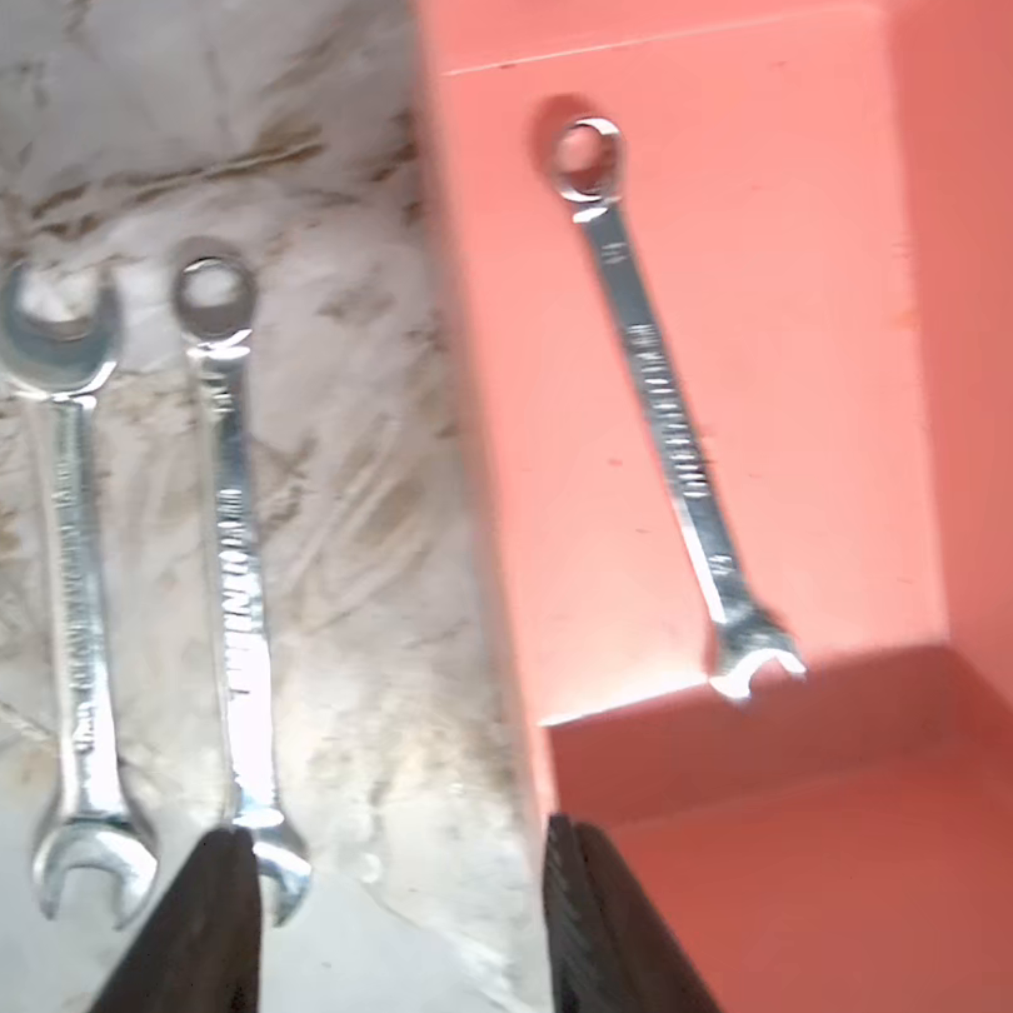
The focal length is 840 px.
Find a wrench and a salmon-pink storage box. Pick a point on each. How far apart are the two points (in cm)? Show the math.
Wrench: at (750, 639), depth ≈ 24.3 cm
Salmon-pink storage box: at (892, 25), depth ≈ 23.3 cm
Difference in the image plane ≈ 16.6 cm
Depth difference = 24.3 - 23.3 = 1.0 cm
Straight-line distance = √(difference in the image plane² + depth difference²) = √(16.6² + 1.0²) = 16.6 cm
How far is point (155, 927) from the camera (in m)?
0.077
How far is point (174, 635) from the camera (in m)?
0.230
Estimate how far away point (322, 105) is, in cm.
22.0
